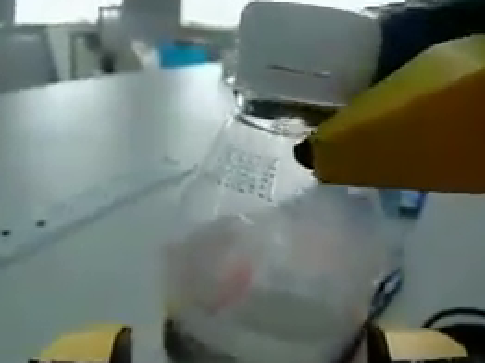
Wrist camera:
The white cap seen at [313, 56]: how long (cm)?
Around 2.9 cm long.

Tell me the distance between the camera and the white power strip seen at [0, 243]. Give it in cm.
It's about 27.2 cm away.

